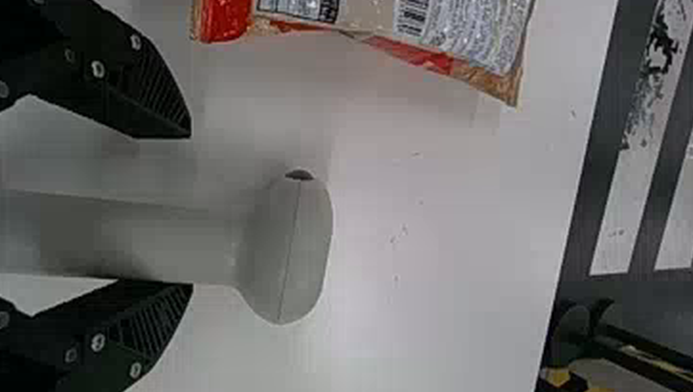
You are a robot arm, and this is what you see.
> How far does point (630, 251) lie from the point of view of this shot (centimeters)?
Roughly 226.4 cm from the viewpoint.
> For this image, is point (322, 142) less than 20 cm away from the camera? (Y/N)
N
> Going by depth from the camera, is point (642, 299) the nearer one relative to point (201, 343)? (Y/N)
N
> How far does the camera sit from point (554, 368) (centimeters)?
The depth is 200.3 cm.
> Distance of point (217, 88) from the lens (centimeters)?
Somewhere near 20.8 cm.
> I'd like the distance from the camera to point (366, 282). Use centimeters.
The depth is 28.4 cm.
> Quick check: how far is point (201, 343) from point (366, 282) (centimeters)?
Close to 11.2 cm.
